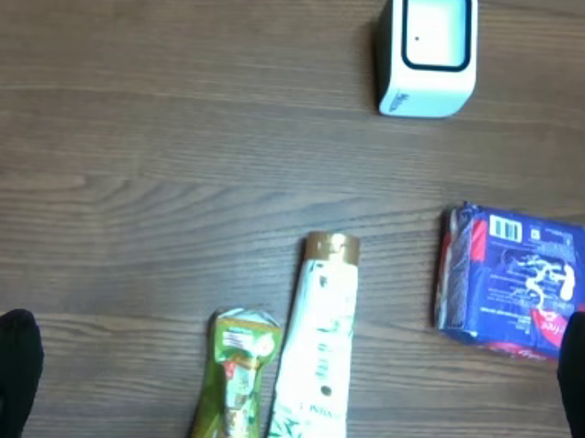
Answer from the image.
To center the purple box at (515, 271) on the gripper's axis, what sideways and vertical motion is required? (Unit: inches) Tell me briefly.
Shift 7.6 inches to the right and 8.1 inches down.

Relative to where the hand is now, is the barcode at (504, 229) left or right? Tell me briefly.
The barcode at (504, 229) lies to the gripper's right.

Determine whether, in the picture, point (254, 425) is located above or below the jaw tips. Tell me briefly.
In the picture, point (254, 425) is below the jaw tips.

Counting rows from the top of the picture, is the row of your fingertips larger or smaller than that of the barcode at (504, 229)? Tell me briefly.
The row number is larger for the fingertips.

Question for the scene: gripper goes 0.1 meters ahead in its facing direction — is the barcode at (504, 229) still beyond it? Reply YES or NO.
YES

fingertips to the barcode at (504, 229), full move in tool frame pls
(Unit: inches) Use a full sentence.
It's 7.5 inches to the right, 7.1 inches down and 12.2 inches forward in the gripper's frame.

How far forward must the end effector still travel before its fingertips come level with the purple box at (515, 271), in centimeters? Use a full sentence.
Only counting the approach direction, the purple box at (515, 271) is forward of the fingertip plane by 28.1 centimeters.

